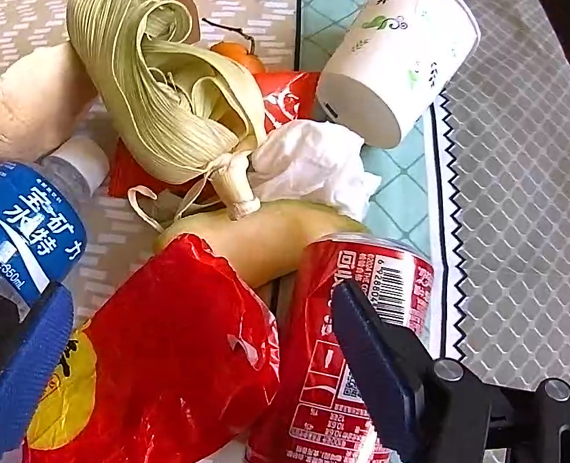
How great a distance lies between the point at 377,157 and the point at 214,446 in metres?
0.163

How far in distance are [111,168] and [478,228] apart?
20.1cm

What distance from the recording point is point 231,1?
0.263 meters

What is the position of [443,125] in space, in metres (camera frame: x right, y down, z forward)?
(0.096, -0.059, 0.229)

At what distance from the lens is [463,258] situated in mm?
202

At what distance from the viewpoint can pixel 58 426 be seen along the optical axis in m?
0.161

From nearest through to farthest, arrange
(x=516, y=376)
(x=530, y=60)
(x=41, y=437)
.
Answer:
(x=41, y=437)
(x=516, y=376)
(x=530, y=60)

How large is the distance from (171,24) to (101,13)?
32mm

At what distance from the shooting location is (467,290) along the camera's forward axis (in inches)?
7.71

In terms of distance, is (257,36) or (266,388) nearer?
(266,388)

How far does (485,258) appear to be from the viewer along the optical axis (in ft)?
0.664

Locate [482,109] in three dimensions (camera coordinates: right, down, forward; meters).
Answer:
(0.126, -0.070, 0.232)

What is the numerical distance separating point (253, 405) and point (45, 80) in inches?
6.40

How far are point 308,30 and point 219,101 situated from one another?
0.445 ft

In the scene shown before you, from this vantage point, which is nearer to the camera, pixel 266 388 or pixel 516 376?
pixel 266 388

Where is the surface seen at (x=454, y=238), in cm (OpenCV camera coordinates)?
(9.0, 0.6, 20.7)

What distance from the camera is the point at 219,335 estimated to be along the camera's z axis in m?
0.134

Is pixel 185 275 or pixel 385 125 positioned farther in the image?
pixel 385 125

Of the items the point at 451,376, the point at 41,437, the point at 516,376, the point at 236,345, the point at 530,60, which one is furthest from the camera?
the point at 530,60

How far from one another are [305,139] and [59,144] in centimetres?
12.2

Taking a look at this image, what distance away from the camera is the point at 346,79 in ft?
0.594

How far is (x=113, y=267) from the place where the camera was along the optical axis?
7.78 inches

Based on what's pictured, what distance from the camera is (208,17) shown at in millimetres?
256
